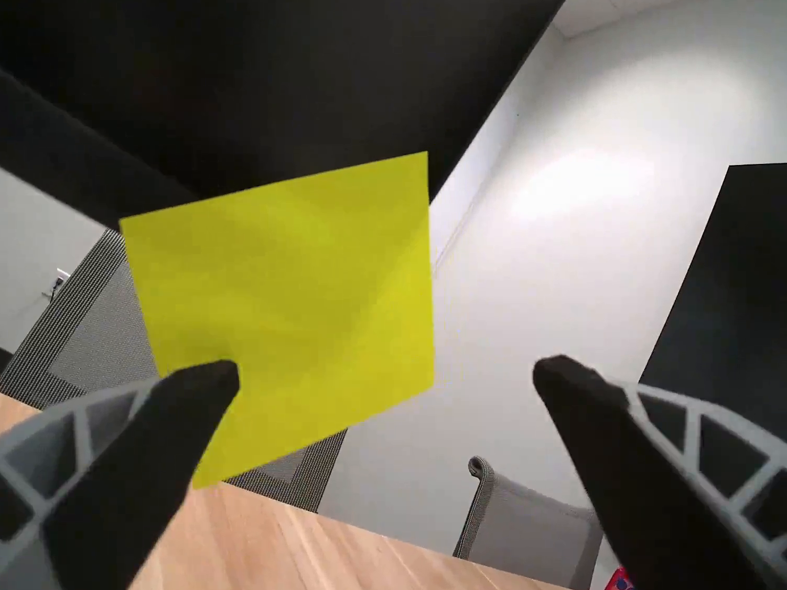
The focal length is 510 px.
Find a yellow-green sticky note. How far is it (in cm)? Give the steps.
Location: (298, 282)
Endpoints: (154, 354), (431, 288)
Span in the image = sqrt((431 - 154)**2 + (354 - 288)**2) = 285 px
Actual span ~ 7.4 cm
Distance from the camera = focal length * actual span / span in the image = 510 * 7.4 / 285 = 13.2 cm
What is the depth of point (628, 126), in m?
2.093
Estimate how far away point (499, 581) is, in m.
0.743
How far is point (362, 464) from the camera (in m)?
2.234
